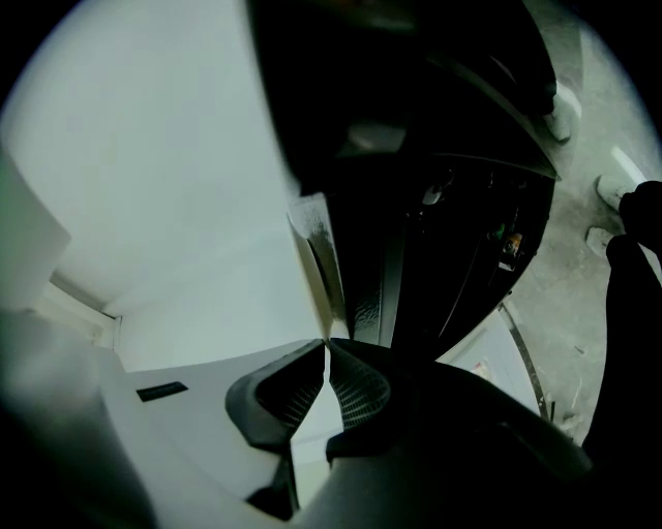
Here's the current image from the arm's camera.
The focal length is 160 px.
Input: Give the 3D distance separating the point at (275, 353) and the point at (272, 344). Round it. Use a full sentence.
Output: In the real scene, the point at (275, 353) and the point at (272, 344) are separated by 4 centimetres, point to point.
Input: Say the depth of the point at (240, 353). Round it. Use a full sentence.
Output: From where the picture was taken, the point at (240, 353) is about 59 centimetres away.
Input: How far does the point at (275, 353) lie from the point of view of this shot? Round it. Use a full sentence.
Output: The z-distance from the camera to the point at (275, 353) is 60 centimetres.
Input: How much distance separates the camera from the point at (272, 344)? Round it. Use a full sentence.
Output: Seen from the camera, the point at (272, 344) lies at a depth of 62 centimetres.
